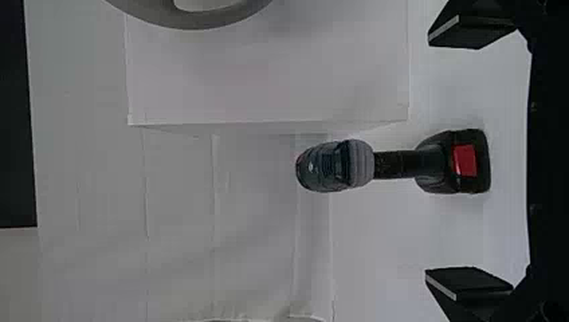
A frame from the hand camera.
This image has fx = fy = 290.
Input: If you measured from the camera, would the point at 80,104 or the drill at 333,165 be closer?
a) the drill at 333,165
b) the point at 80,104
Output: a
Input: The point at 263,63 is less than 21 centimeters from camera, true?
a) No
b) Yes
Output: a
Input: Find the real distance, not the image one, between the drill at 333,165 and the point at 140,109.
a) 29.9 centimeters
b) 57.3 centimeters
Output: a
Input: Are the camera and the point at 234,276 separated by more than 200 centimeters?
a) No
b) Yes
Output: a
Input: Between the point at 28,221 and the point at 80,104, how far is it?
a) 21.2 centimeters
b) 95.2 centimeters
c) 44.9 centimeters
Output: c
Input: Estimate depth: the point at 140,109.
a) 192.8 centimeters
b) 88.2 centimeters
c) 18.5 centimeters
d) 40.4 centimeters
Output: d
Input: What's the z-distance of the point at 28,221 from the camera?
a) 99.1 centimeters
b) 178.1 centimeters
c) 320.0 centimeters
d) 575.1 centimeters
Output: a
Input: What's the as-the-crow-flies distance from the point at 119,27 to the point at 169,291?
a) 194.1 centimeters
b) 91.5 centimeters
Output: b
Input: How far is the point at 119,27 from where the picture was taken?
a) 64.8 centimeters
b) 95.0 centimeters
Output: b
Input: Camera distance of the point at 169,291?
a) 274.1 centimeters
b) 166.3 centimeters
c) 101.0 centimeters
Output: c
